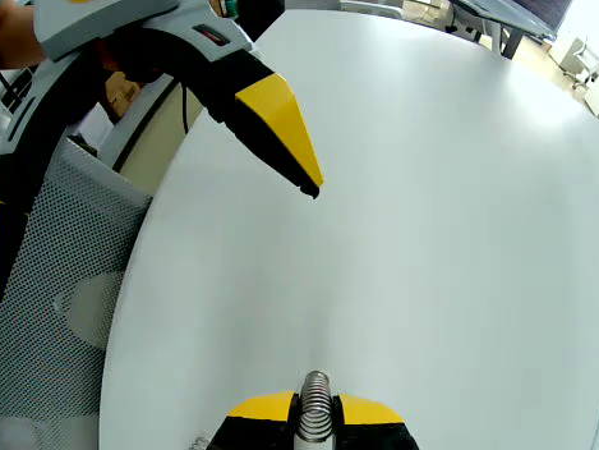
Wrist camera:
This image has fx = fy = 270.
estimated 3D distance, the surface at (464, 78) to the spring at pixel (316, 405): 444 millimetres.
the spring at pixel (316, 405) camera range: 88 millimetres.
shallower of the surface at (174, 115) and the surface at (487, 398): The surface at (487, 398).
estimated depth of the surface at (414, 287): 192 millimetres.
spatial distance the surface at (414, 287) to the surface at (414, 82): 270 millimetres.
